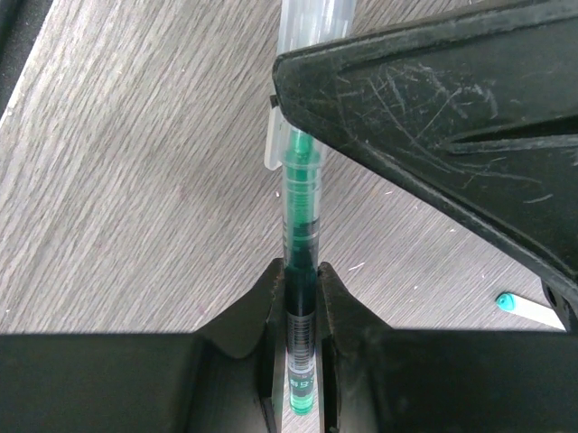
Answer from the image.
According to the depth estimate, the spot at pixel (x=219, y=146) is 6.6 inches from the camera.
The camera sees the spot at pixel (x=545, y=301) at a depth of 11.5 inches.
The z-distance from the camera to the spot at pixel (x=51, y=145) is 6.0 inches.
